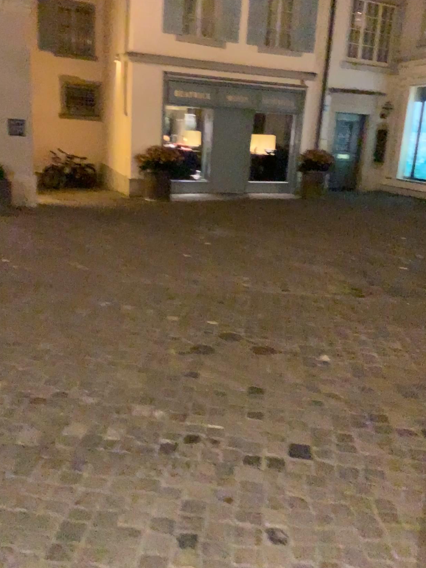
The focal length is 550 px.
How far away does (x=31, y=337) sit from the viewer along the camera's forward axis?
3707 millimetres

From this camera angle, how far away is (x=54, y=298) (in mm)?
4534

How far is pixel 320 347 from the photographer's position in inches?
151

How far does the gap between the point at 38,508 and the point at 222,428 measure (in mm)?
984

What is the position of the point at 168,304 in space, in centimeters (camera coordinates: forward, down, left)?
(461, 17, 37)

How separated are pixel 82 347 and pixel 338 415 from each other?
169 cm

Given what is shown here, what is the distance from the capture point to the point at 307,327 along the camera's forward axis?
4228 mm

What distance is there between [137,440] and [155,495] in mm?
416

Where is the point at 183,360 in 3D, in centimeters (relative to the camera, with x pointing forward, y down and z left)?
(349, 49, 19)

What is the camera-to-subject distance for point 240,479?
2.36 meters

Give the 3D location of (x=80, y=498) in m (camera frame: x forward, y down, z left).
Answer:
(2.17, 0.85, 0.53)

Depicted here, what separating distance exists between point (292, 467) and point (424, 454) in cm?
67

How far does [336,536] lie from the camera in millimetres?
2036

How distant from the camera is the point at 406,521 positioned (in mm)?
2155

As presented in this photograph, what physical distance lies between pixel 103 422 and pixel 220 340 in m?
1.31

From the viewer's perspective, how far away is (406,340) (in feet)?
13.3

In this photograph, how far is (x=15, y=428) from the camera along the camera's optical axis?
2.65m
